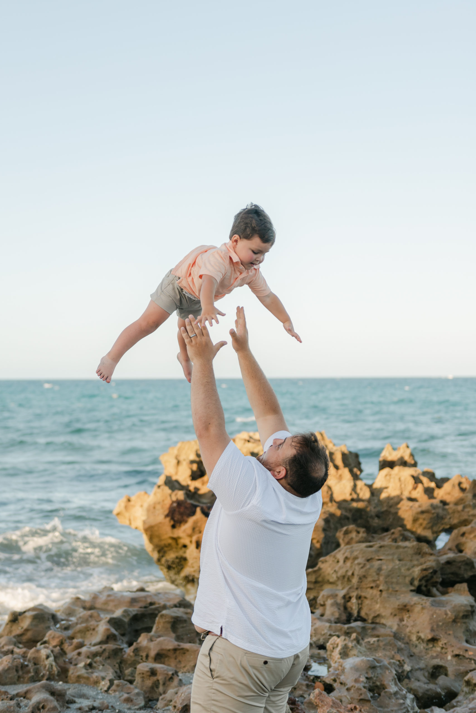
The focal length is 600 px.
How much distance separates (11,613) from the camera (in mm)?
6367

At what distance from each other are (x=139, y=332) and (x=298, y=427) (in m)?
31.0

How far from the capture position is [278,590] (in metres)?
2.81

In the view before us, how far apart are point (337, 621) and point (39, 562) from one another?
277 inches

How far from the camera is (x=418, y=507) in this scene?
995 cm

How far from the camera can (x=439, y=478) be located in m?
15.2

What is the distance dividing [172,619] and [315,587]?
6.98ft

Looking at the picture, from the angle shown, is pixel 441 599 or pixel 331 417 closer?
pixel 441 599

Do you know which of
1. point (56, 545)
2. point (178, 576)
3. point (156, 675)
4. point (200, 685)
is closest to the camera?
point (200, 685)

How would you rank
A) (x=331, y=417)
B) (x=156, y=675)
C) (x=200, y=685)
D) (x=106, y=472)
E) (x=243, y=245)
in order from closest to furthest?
(x=200, y=685) < (x=243, y=245) < (x=156, y=675) < (x=106, y=472) < (x=331, y=417)

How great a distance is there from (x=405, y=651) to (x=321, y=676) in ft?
3.36

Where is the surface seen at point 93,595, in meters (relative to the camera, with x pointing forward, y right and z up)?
(7.40, -1.78, -2.94)

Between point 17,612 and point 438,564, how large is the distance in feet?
14.4

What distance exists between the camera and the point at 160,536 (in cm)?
1006

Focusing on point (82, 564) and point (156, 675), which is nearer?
point (156, 675)

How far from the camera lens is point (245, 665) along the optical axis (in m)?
2.68

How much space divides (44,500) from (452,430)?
23.0 metres

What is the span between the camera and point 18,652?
17.4ft

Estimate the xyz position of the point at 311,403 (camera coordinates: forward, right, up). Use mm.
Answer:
(56562, 6903, -4406)

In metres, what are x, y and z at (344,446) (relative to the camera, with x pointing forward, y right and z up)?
(13.98, 2.46, -2.08)

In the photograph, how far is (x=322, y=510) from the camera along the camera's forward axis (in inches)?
379

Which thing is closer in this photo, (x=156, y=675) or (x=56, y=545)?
(x=156, y=675)

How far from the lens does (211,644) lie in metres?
2.75
